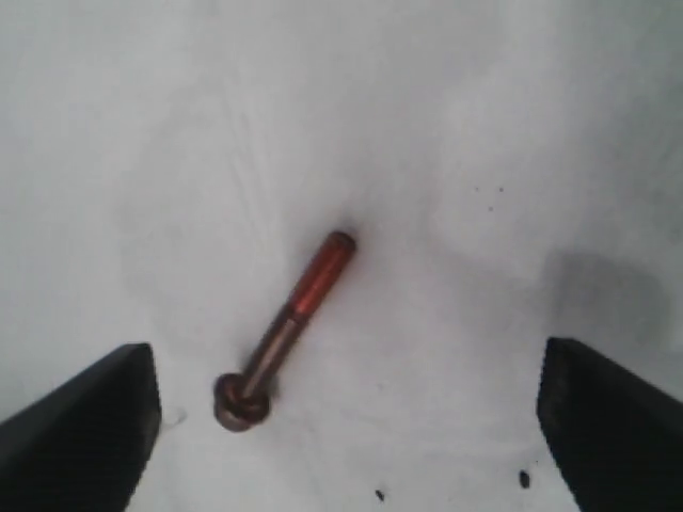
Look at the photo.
Prompt: closest to cam between the point at (502, 384) and the point at (354, 398)?
Response: The point at (502, 384) and the point at (354, 398) differ in depth, and the closer of them is the point at (502, 384).

Prompt: distance camera the point at (69, 238)
Measure in meters. Round it.
Response: Relative to the camera, the point at (69, 238) sits at a depth of 0.22 metres.

Prompt: What's the distance to the point at (476, 328) from the camera position? Measure in meters. Round it.
Response: From where the picture was taken, the point at (476, 328) is about 0.14 metres away.

Prompt: What depth would a depth sensor at the camera report for the point at (519, 313)? Measure in meters. Round it.
Response: The point at (519, 313) has a depth from the camera of 0.14 metres.

Prompt: Please report the distance between the lens and the point at (442, 118). Measure in meters. Round it.
Response: The z-distance from the camera to the point at (442, 118) is 0.14 metres.

Prompt: If I'm looking through this camera, how far away is the point at (155, 282)? Measure in meters. Round it.
Response: The camera is separated from the point at (155, 282) by 0.20 metres.

